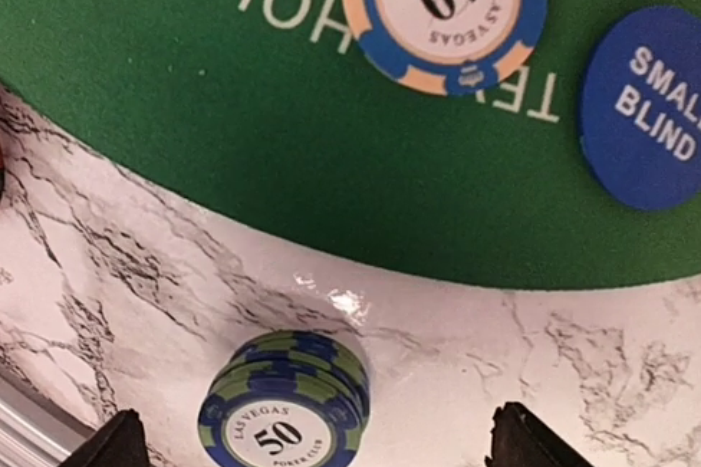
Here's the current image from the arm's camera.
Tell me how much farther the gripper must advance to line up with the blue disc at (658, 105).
about 3.1 cm

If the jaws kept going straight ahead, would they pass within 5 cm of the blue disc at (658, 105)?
no

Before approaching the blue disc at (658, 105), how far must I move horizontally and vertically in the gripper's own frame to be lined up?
7.8 cm right / 6.3 cm up

